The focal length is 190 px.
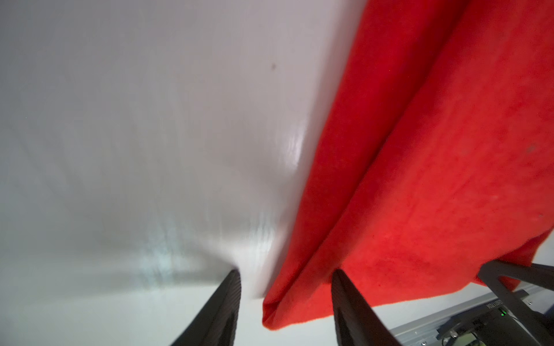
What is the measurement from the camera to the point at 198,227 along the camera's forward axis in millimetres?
71

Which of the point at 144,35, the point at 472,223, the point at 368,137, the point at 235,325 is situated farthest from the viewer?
the point at 472,223

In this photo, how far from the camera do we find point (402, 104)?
0.201 feet

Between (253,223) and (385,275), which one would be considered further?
(385,275)

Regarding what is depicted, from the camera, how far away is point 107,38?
1.56 inches

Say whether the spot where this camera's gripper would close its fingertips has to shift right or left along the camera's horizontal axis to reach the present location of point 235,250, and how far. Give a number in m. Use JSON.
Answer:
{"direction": "left", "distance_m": 0.019}

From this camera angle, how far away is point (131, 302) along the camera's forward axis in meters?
0.084

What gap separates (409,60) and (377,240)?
0.247 feet

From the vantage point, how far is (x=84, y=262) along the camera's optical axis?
6.6 cm

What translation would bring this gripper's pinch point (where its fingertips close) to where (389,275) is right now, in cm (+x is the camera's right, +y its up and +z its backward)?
(7.0, -1.1, -2.6)

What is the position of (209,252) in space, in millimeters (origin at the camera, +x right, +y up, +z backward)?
(-28, -31, -80)

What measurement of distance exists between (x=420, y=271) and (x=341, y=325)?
86mm

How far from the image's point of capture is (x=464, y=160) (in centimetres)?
7.6

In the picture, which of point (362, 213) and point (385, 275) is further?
point (385, 275)

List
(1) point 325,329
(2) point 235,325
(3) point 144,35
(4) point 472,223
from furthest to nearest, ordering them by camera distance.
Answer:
(1) point 325,329 > (4) point 472,223 > (2) point 235,325 > (3) point 144,35

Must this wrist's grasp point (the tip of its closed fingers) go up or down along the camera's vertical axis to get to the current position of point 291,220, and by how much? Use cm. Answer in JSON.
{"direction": "up", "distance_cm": 3.1}

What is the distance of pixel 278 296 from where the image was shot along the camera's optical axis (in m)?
0.101

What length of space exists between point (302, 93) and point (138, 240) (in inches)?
2.83

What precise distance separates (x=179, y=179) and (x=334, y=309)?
0.085 metres

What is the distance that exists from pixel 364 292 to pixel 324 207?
80 millimetres

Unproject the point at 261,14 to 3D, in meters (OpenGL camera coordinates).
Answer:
(-0.004, 0.033, -0.043)

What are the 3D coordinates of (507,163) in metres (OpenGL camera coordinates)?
(0.097, 0.003, -0.082)

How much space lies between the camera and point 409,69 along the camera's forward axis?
0.055 meters

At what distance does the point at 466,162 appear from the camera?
77 millimetres

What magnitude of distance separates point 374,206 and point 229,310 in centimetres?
7.0

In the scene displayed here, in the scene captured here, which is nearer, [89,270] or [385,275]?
[89,270]

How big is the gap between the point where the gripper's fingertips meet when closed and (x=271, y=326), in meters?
0.032
